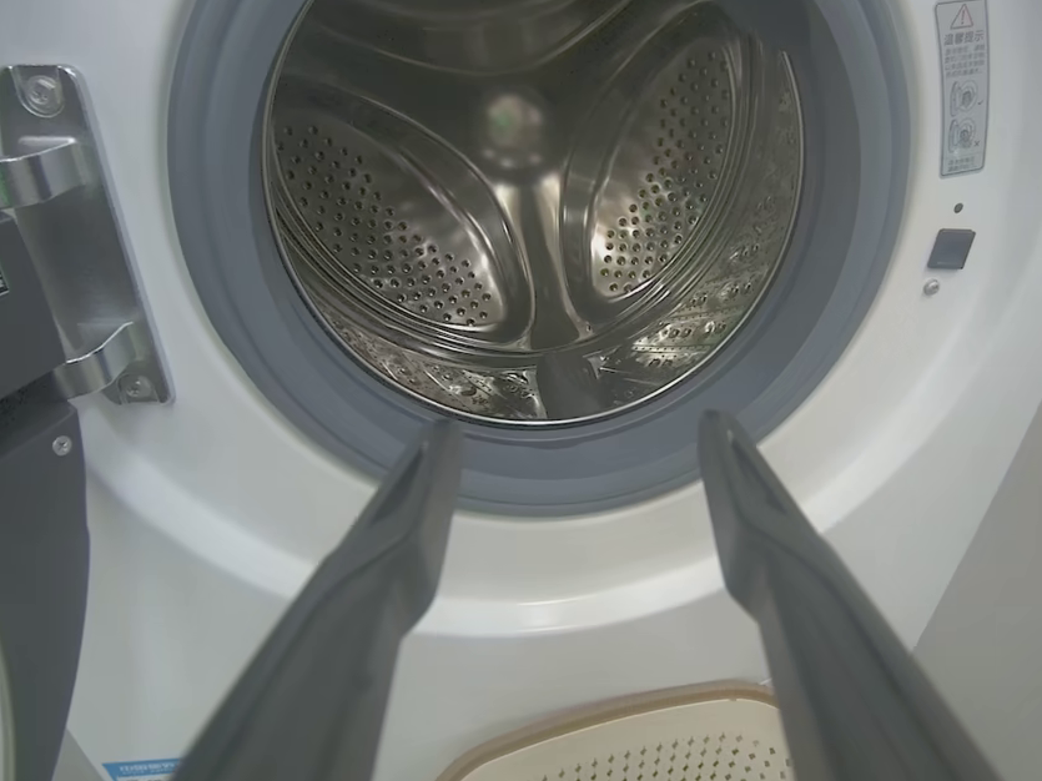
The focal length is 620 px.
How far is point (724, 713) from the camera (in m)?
0.443
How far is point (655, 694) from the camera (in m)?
0.427
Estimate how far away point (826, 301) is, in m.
0.326
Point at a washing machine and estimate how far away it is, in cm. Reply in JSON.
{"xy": [305, 170], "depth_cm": 54.6}
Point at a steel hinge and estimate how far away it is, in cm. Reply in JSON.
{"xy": [44, 185], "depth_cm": 20.1}
